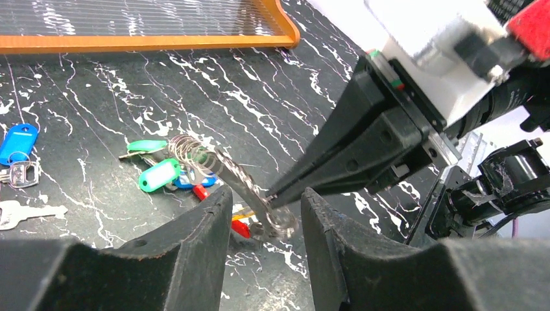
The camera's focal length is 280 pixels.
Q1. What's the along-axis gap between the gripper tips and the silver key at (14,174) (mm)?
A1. 65

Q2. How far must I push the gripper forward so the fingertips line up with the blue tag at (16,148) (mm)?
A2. 91

